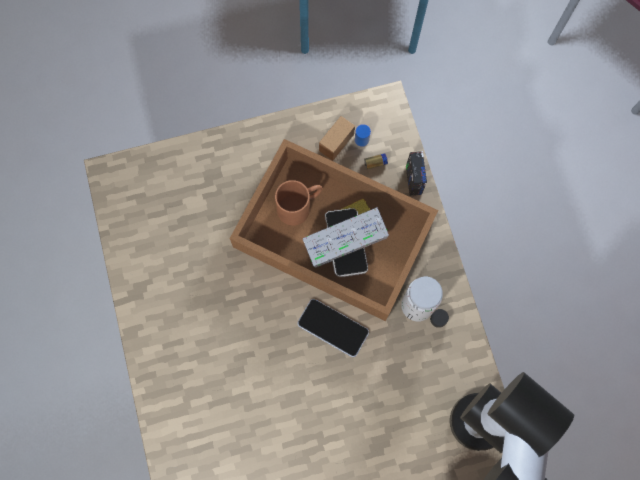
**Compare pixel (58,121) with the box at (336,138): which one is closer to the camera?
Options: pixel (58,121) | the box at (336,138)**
the box at (336,138)

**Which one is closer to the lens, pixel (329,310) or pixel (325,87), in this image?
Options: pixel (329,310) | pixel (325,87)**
pixel (329,310)

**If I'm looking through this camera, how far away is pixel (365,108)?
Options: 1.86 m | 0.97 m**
1.86 m

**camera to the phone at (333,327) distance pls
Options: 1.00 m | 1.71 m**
1.71 m

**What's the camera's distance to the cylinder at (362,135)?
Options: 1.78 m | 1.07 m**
1.78 m

